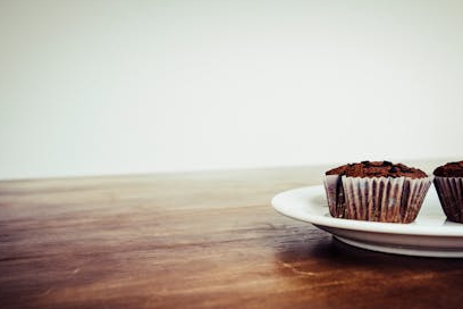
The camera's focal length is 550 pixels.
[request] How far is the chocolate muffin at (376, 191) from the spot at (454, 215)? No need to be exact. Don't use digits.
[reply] fifty-six millimetres
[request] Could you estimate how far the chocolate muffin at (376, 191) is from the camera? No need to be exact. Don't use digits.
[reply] three hundred sixty millimetres
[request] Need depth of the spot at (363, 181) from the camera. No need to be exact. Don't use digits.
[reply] three hundred fifty-nine millimetres
